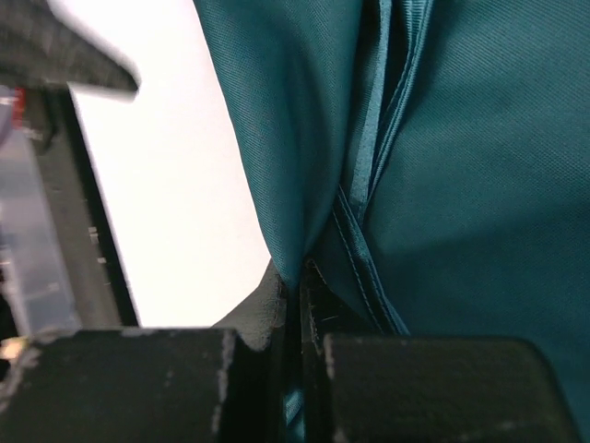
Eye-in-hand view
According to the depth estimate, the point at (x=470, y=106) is 0.108 m from the camera.
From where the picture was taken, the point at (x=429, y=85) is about 0.114 m away.
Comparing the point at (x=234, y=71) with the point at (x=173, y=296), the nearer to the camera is the point at (x=234, y=71).
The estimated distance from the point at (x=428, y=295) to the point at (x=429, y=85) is 0.071 m.
